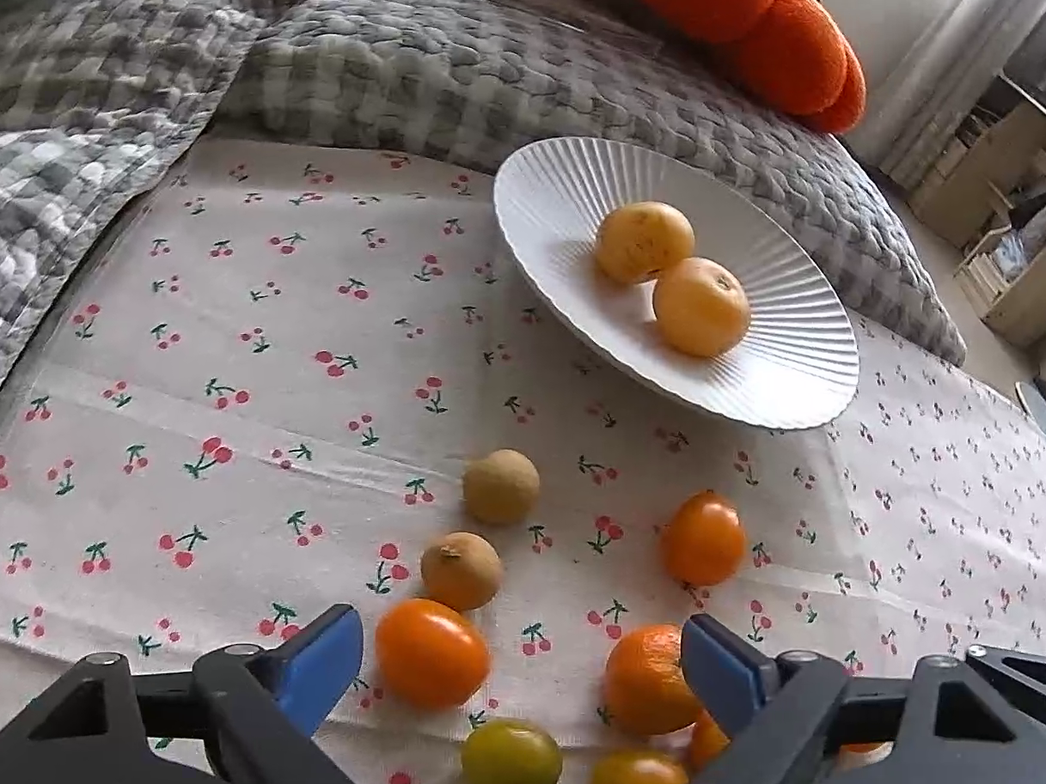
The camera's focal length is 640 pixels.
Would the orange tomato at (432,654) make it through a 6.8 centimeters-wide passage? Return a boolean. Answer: true
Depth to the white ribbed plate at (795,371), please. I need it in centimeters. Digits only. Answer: 30.7
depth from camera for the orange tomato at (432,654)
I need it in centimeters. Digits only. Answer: 17.9
